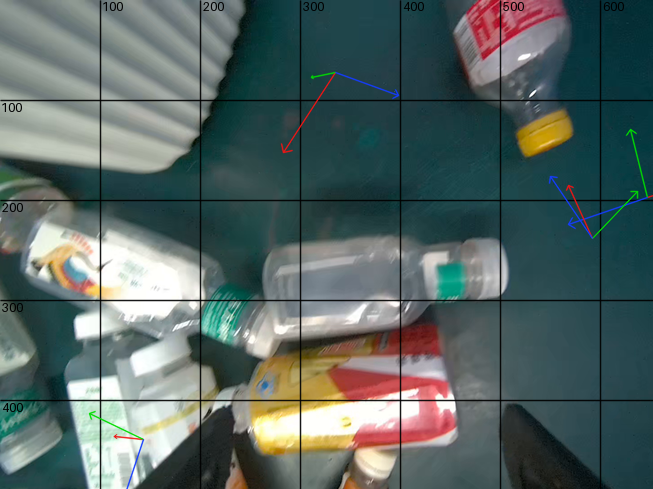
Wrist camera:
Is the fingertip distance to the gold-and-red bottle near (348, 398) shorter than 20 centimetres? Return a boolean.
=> True
